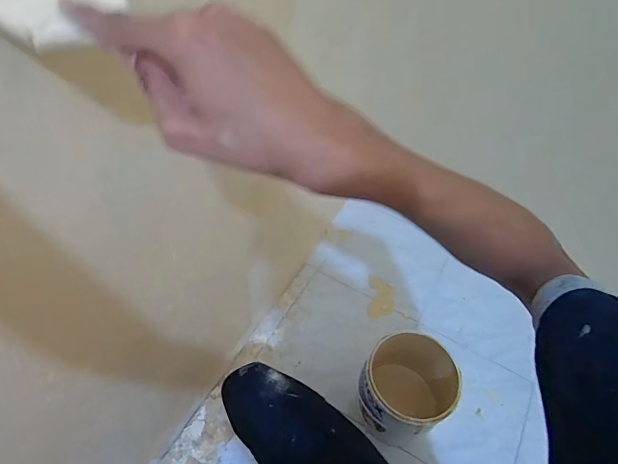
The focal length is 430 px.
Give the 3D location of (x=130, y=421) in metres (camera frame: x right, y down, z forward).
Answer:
(-0.295, 0.312, 0.704)

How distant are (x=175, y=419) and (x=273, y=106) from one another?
2.748ft

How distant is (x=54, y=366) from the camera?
47.1 centimetres

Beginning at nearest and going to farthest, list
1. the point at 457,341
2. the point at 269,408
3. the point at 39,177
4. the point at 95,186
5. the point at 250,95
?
1. the point at 250,95
2. the point at 39,177
3. the point at 95,186
4. the point at 269,408
5. the point at 457,341

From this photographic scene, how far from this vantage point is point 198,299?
27.60 inches

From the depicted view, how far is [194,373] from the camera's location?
836mm

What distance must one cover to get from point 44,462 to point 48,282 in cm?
28.9

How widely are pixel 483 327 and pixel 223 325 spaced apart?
2.128 ft

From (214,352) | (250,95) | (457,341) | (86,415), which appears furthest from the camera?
(457,341)

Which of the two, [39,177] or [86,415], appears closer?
[39,177]

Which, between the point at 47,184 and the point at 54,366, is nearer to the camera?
the point at 47,184

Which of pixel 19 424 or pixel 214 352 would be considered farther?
pixel 214 352

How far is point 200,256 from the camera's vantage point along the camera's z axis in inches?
26.16

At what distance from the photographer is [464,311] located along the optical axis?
1105 millimetres

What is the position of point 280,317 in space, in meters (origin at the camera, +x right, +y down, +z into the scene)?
(-0.075, 0.222, 1.110)

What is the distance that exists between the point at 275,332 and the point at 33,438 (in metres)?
0.631

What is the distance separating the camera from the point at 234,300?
86.3 cm

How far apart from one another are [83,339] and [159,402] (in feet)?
1.115

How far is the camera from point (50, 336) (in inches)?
17.47

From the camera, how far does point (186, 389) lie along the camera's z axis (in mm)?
843

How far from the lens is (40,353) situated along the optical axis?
1.450 feet

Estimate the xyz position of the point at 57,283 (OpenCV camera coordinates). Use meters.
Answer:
(-0.247, 0.050, 0.418)

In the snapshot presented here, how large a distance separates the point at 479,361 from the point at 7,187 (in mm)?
1016
